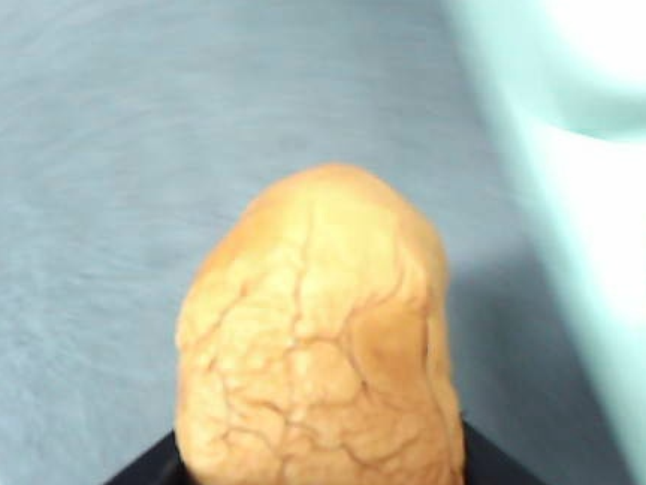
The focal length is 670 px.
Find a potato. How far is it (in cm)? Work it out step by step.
Location: (322, 430)
Endpoints: (177, 418), (455, 396)
Span in the image = √((455 − 177)² + (418 − 396)²) = 279 px
Real span ≈ 4.7 cm
Depth = focal length × real span / span in the image = 670 × 4.7 / 279 = 11.3 cm
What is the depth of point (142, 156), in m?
0.252
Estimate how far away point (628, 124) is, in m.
0.187
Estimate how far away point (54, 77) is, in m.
0.254
